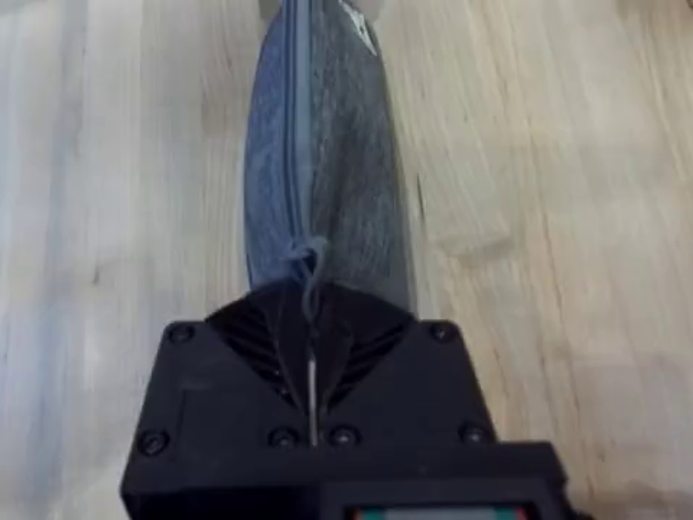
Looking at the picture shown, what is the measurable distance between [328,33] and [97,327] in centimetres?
22.2

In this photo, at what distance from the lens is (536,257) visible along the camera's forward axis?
299 millimetres

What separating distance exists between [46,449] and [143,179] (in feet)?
0.583

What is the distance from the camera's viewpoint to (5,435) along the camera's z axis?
0.309m

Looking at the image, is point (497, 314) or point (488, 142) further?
point (488, 142)

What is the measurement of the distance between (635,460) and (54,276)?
34.9 centimetres

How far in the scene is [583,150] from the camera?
31.3 centimetres

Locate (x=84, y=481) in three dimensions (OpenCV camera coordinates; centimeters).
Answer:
(-15.1, 12.8, 29.6)

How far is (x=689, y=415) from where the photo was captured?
270 millimetres

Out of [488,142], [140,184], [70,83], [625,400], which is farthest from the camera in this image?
[70,83]

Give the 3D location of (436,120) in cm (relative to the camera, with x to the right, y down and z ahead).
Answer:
(5.5, -8.6, 33.0)

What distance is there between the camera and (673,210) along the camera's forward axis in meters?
0.297

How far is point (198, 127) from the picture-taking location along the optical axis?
35.1 cm

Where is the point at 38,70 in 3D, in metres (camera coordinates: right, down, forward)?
(-0.235, -0.145, 0.384)

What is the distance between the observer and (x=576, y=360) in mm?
282

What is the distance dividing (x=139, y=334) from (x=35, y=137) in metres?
0.174

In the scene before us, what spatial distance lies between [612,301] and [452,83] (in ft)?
0.521

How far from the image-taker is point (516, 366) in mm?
285

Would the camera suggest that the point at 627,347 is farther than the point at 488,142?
No

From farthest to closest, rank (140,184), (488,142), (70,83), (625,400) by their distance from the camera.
(70,83)
(140,184)
(488,142)
(625,400)

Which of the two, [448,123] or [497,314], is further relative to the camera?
[448,123]

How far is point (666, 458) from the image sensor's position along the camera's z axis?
0.266m

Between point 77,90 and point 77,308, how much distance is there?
6.53 inches
